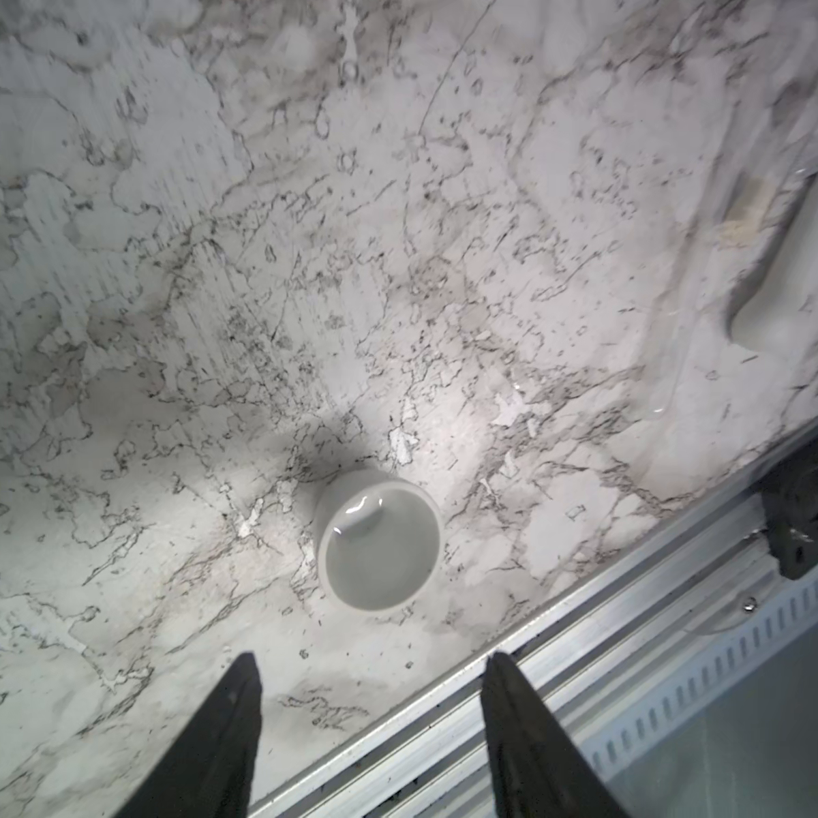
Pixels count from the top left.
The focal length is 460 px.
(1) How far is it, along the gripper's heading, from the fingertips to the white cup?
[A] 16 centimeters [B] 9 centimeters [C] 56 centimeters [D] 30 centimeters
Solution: [B]
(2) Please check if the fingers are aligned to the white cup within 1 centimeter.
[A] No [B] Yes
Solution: [A]
